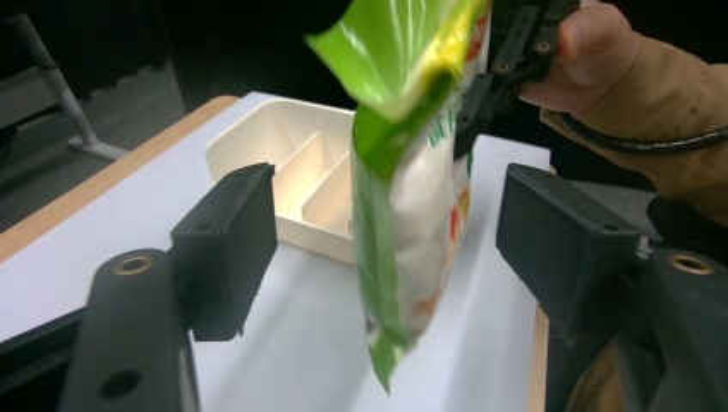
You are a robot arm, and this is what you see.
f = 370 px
What is the Euclidean distance between the white sheet @ (x=129, y=206) and the tray @ (x=284, y=146), in cm? Answer: 19.6 cm
What is the Euclidean distance between pixel (x=287, y=24) and pixel (x=102, y=18), in cm? Answer: 145.2 cm
What is the Euclidean distance between pixel (x=45, y=237) and pixel (x=280, y=302), in cm? Answer: 28.2 cm
What is the Euclidean distance between pixel (x=500, y=148) and pixel (x=230, y=280), in cm? Answer: 52.1 cm
Pixel (x=88, y=83) or pixel (x=45, y=237), which one's closer? Answer: pixel (x=45, y=237)
From where the camera stands, is the white sheet @ (x=129, y=206) or pixel (x=280, y=302) closer? Answer: pixel (x=280, y=302)
Of the two, the tray @ (x=284, y=146) and pixel (x=102, y=18), which one is farther back? Answer: pixel (x=102, y=18)
